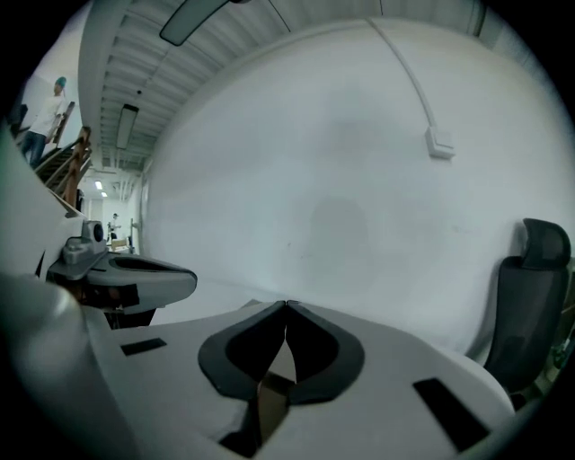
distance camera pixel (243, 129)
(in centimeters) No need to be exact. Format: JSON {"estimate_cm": 60}
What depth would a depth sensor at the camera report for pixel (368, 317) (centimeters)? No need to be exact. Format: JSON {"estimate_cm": 38}
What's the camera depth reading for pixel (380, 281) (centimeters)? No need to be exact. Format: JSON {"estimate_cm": 37}
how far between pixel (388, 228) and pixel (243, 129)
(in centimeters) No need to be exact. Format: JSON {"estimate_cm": 80}
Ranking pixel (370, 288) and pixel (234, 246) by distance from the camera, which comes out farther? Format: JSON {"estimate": "pixel (234, 246)"}
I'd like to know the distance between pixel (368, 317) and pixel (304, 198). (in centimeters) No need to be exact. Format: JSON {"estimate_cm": 48}
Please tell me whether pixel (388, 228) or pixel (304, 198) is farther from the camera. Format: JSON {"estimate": "pixel (304, 198)"}
